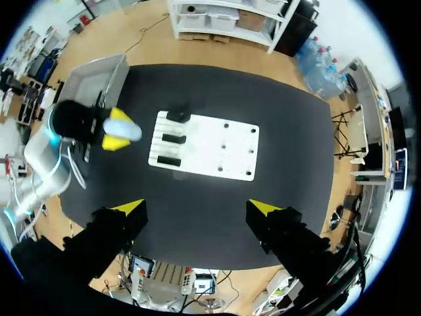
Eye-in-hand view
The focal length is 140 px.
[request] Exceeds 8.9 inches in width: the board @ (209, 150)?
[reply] No
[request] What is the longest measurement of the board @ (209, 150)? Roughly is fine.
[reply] That's around 12 inches.
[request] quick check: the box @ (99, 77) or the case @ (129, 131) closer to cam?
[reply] The nearer one is the case.
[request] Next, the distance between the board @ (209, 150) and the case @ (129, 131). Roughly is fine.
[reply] That's roughly 9 inches.
